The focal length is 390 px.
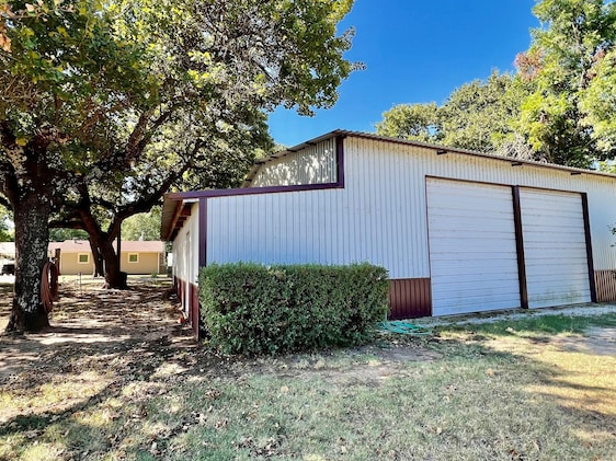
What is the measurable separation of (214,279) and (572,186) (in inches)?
411

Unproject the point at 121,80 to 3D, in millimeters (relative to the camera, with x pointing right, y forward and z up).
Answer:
(-2802, 5819, 2251)

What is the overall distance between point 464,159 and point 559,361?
5398 mm

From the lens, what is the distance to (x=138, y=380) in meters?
4.60

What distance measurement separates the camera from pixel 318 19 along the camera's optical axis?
321 inches

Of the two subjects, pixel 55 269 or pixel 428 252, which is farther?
pixel 55 269

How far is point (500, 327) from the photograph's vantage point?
7329 millimetres

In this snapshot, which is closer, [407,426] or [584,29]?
[407,426]

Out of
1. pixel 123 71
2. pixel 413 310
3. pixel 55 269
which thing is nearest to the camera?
pixel 123 71

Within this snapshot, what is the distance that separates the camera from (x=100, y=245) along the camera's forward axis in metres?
17.6

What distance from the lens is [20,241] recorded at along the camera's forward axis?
755 cm

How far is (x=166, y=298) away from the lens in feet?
46.3

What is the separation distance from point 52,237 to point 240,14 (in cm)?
4100

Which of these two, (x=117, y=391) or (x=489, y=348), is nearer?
(x=117, y=391)

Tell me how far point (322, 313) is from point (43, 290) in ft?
19.4

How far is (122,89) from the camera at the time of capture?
236 inches

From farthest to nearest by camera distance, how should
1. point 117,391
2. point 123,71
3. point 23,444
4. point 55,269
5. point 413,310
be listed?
1. point 55,269
2. point 413,310
3. point 123,71
4. point 117,391
5. point 23,444

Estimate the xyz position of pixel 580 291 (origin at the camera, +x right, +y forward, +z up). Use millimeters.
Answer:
(7545, 10681, -1703)

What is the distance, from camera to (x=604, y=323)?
776 cm

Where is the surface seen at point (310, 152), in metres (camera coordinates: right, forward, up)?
(0.06, 8.79, 1.76)

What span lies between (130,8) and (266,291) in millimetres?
6954

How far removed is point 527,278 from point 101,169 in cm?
1052

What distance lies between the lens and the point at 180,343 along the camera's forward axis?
21.3ft
